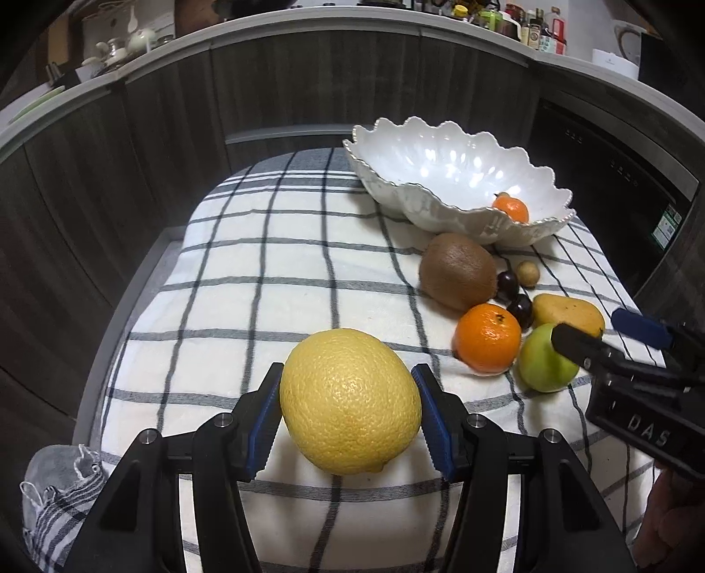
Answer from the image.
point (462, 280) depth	17.6 cm
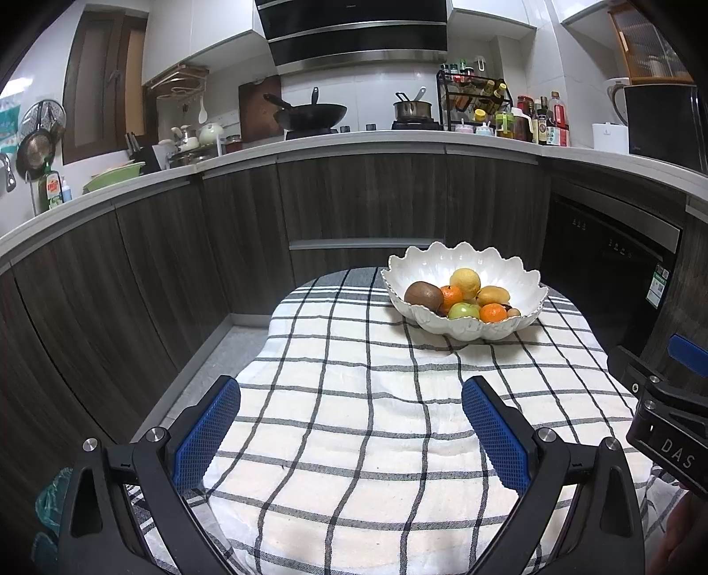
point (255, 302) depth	120.1 cm
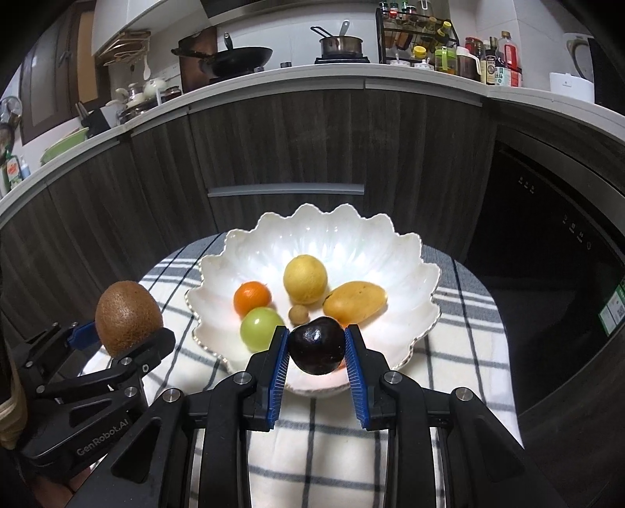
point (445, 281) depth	32.1 cm
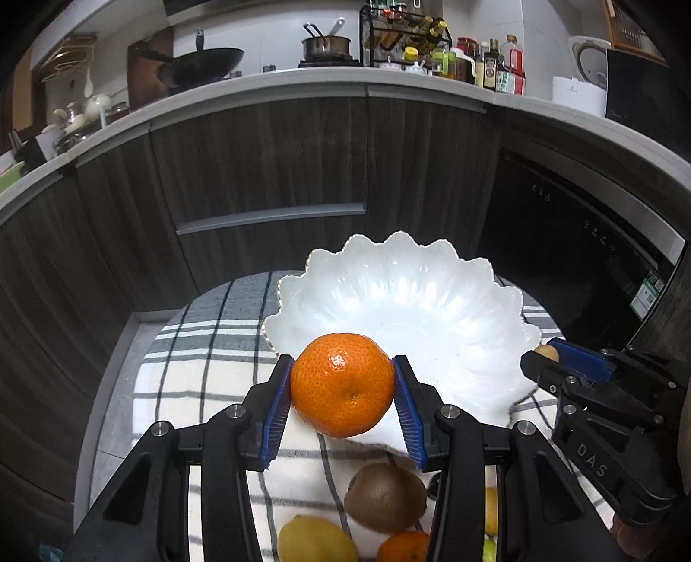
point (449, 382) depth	25.8 cm
